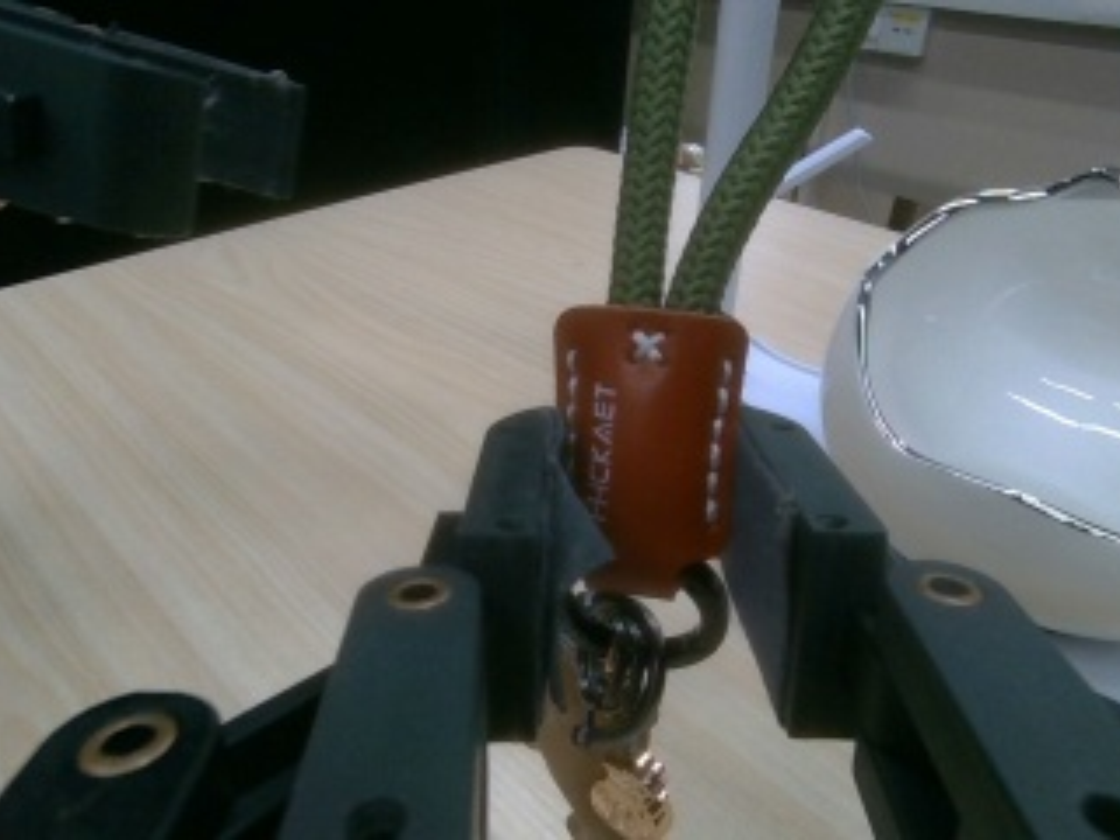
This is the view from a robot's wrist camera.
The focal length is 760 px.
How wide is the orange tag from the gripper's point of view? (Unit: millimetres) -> 18
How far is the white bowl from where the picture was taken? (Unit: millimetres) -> 243
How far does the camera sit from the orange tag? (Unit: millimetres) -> 81
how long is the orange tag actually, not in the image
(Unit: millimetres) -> 32
